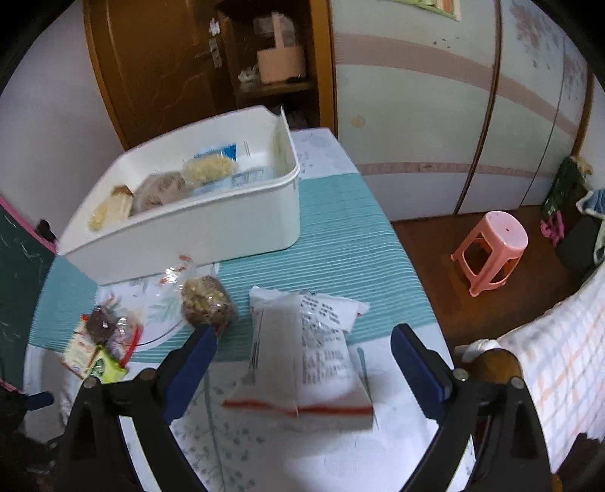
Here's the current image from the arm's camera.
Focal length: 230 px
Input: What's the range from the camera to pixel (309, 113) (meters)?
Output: around 0.816 m
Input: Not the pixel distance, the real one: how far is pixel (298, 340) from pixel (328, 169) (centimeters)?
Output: around 26.8 cm
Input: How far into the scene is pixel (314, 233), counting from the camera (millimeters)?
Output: around 243 mm
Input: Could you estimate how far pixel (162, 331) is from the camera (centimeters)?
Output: around 18.8 cm
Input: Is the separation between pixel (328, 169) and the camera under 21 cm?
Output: no
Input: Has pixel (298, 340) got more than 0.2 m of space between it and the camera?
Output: no
